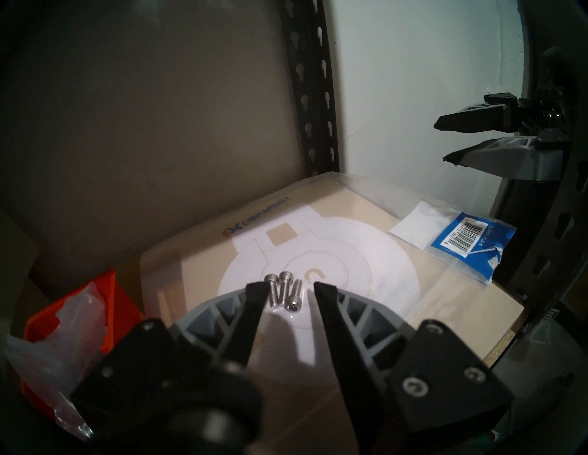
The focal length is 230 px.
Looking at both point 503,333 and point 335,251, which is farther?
point 335,251

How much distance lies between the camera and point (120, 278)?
255 millimetres

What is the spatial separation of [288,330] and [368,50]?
387 millimetres

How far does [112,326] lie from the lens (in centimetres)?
11.1

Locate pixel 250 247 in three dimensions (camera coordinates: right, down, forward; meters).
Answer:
(-0.036, 0.018, 0.189)

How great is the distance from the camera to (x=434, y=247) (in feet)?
0.48

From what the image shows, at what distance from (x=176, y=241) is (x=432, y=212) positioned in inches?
9.50

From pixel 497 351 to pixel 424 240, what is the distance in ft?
0.29

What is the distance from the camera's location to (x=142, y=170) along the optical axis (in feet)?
0.82

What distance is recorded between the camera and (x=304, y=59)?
0.833 feet

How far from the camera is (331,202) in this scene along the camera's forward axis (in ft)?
0.72

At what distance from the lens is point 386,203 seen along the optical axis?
20.1 centimetres

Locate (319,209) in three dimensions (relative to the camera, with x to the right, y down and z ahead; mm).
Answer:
(26, -16, 214)

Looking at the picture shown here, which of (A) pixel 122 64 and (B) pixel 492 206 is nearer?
(A) pixel 122 64

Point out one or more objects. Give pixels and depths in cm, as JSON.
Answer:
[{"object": "blue barcode label", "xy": [470, 234], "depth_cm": 14.4}, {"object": "red case", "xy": [117, 294], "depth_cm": 13.7}, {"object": "flat plastic-wrapped tan box", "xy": [349, 253], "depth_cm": 16.3}]

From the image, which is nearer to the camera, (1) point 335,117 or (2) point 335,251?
(2) point 335,251

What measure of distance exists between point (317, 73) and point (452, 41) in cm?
36.3

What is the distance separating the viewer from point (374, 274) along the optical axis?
145mm
